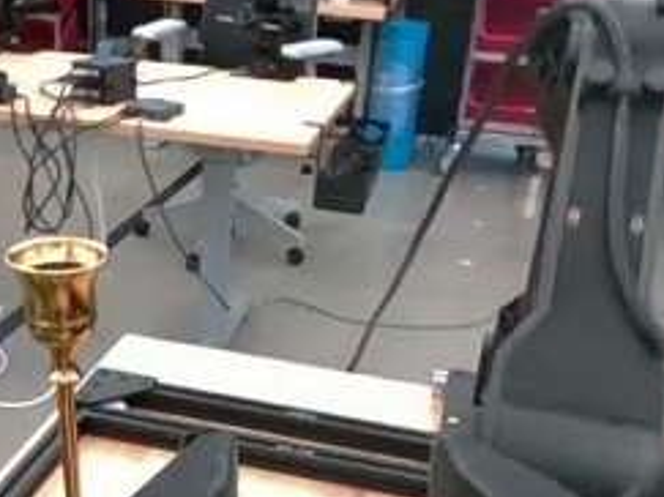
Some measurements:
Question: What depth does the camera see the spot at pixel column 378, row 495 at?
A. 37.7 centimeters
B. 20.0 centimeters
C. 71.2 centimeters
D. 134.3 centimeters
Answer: C. 71.2 centimeters

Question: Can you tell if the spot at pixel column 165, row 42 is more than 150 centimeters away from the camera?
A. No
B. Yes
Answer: B. Yes

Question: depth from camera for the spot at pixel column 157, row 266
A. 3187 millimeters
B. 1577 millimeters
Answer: A. 3187 millimeters

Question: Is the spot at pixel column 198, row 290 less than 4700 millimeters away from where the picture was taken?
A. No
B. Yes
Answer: B. Yes

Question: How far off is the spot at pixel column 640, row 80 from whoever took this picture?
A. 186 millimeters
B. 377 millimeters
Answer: B. 377 millimeters

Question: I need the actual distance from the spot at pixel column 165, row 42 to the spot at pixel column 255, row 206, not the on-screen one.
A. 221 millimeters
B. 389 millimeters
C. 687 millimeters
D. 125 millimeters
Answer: C. 687 millimeters

